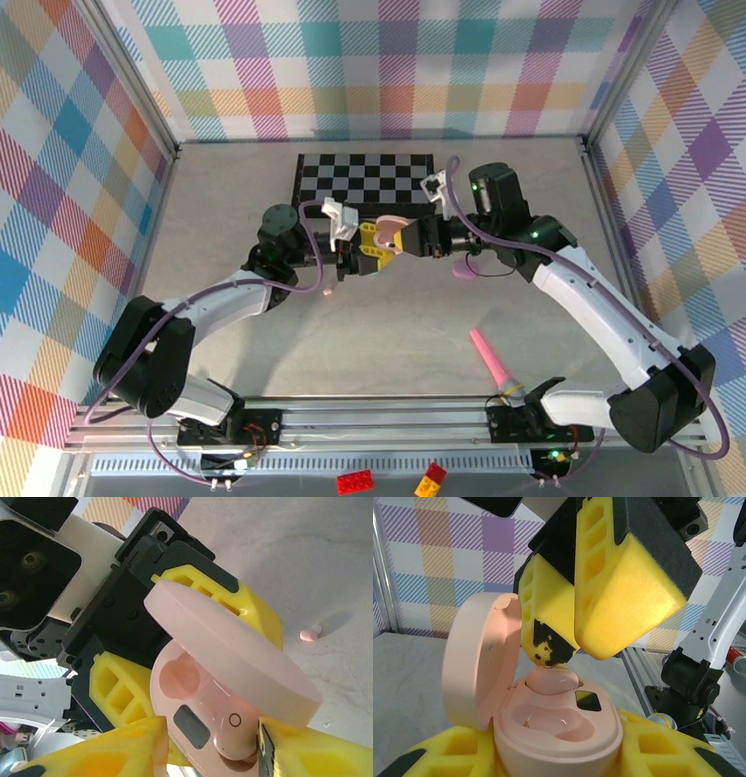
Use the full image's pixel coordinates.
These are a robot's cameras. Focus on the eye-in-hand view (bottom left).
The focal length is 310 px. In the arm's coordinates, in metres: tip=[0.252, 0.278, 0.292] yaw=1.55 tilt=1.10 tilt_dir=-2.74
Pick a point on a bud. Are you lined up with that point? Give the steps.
Bud: pixel (231, 737)
Spot straight below the gripper: (228, 735)
Offset right in the picture ≈ 0.001 m
Offset up in the picture ≈ -0.001 m
Picture right, in the arm's axes = (cos(yaw), sin(yaw)) = (cos(1.55), sin(1.55)) = (0.021, 1.000)
Picture up, in the arm's axes = (-sin(yaw), cos(yaw)) = (-1.000, 0.021)
Move = offset right * picture right + offset up * picture up = 0.001 * (0.021, 1.000) + (-0.001) * (-1.000, 0.021) = (0.001, 0.001) m
Goal = tip + move = (0.252, 0.278) + (0.001, 0.001) = (0.253, 0.279) m
Distance to move = sqrt(0.001^2 + 0.001^2) = 0.001 m
Lined up (within 0.02 m)? 0.001 < 0.02, so yes
